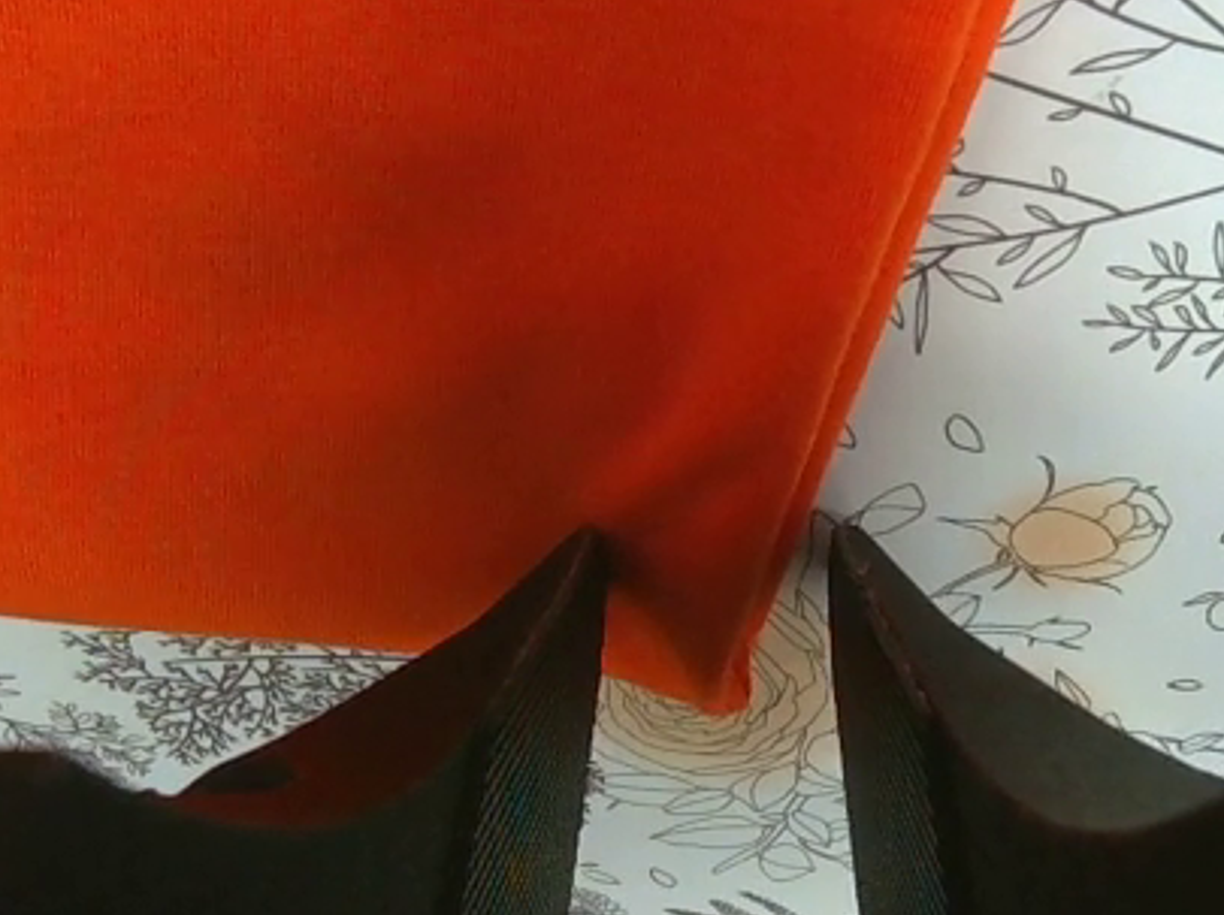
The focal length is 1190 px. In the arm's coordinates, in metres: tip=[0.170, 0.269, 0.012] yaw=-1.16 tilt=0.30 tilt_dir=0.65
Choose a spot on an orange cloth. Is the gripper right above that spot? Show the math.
Orange cloth: pixel (355, 116)
Where the gripper would land: (712, 555)
Offset right in the picture: about -0.035 m
Offset up in the picture: about 0.058 m
Picture right, in the arm's axes = (cos(yaw), sin(yaw)) = (cos(-1.16), sin(-1.16)) = (0.399, -0.917)
Picture up, in the arm's axes = (-sin(yaw), cos(yaw)) = (0.917, 0.399)
Move = offset right * picture right + offset up * picture up = -0.035 * (0.399, -0.917) + 0.058 * (0.917, 0.399) = (0.039, 0.055) m
Goal = tip + move = (0.170, 0.269) + (0.039, 0.055) = (0.209, 0.324) m
Length of the move = sqrt(0.039^2 + 0.055^2) = 0.067 m
Lined up (within 0.02 m)? 0.067 >= 0.02, so no
